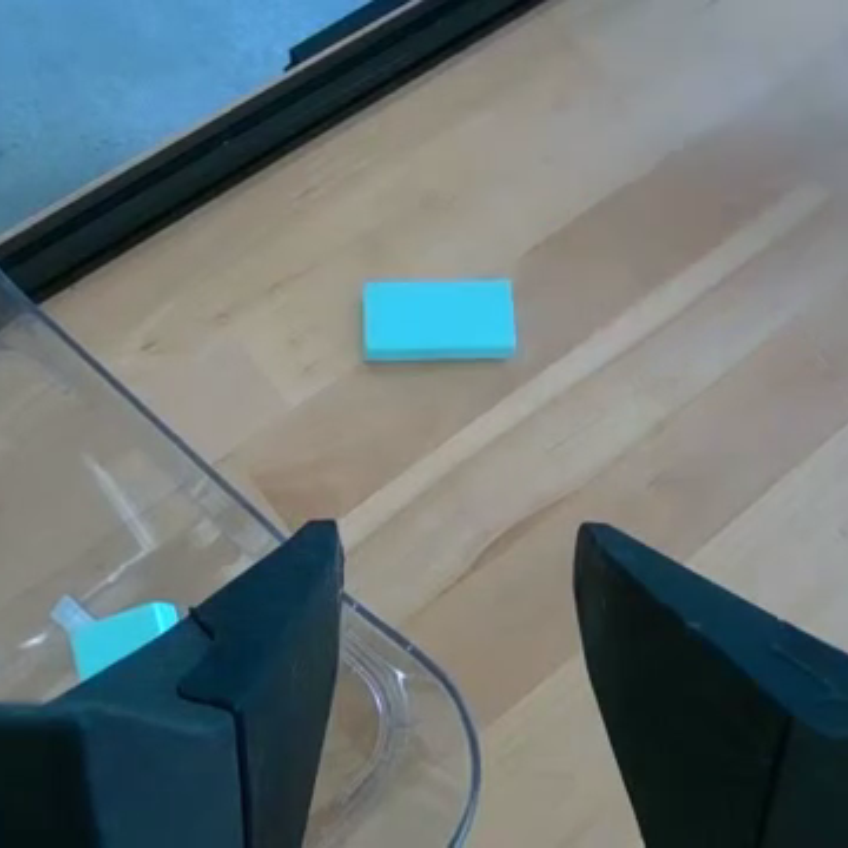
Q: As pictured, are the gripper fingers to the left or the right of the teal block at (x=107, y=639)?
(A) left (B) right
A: (B)
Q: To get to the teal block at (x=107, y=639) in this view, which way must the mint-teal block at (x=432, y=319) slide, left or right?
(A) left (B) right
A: (A)
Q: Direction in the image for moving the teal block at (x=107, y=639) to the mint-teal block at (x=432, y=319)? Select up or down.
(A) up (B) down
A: (A)
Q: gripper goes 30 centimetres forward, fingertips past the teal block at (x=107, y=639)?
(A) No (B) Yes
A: (B)
